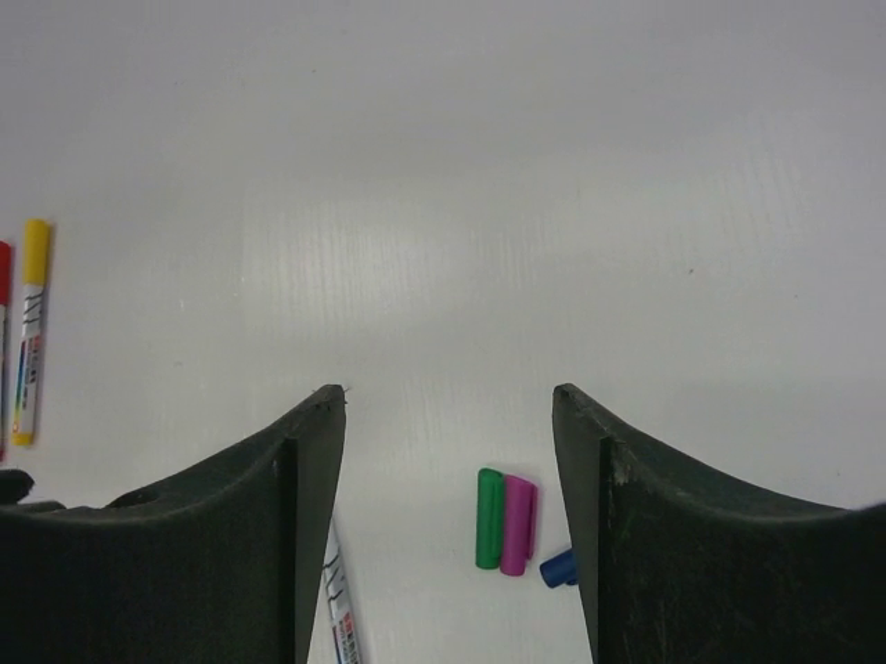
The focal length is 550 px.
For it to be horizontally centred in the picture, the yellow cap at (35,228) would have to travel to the right.
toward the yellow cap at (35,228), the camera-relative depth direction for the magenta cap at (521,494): farther
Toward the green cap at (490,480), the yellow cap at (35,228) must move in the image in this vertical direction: down.
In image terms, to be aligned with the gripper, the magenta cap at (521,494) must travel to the left.
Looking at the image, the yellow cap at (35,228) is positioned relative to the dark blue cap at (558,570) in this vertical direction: up.
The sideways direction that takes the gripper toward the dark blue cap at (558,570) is right.
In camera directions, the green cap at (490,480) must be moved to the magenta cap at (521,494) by 13 mm to the right, 5 mm down and 5 mm back.
